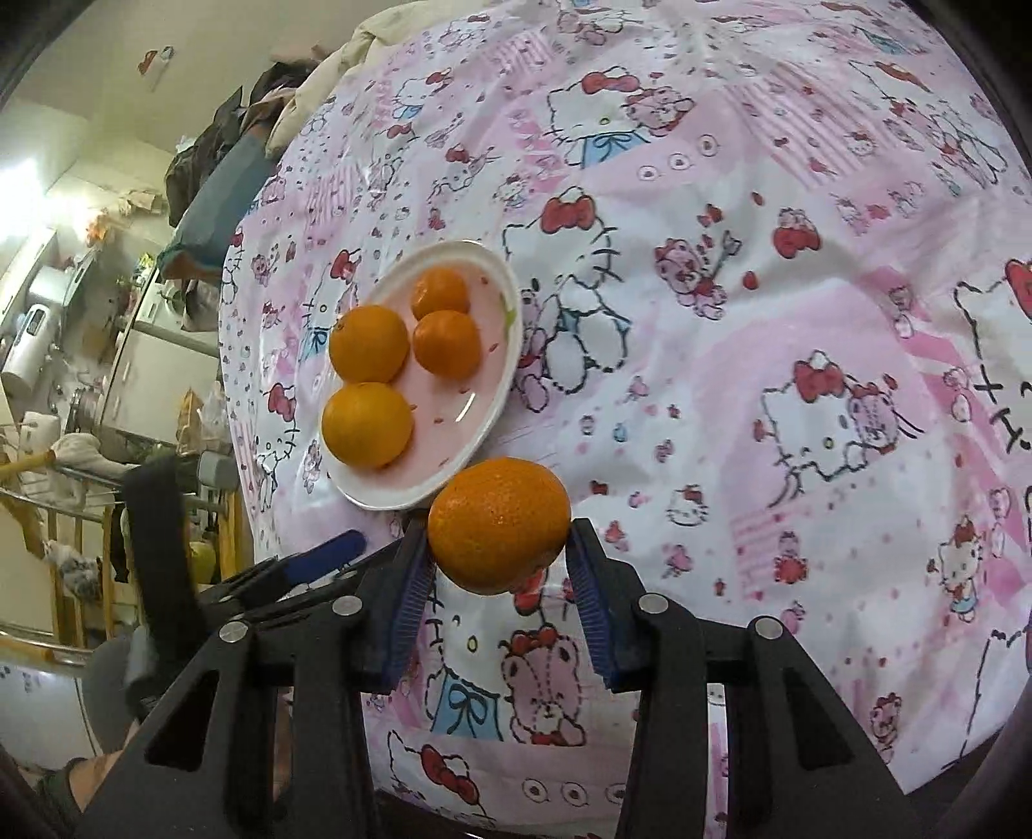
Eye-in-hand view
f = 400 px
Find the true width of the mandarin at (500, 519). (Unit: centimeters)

Approximately 4.3 cm.

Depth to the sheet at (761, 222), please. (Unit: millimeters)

Close to 154 mm.

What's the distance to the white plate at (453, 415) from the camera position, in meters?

I'd say 0.256 m.

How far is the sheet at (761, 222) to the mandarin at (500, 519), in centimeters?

They're about 19.5 cm apart.

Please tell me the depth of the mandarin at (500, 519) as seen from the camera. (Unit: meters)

Its depth is about 0.106 m.

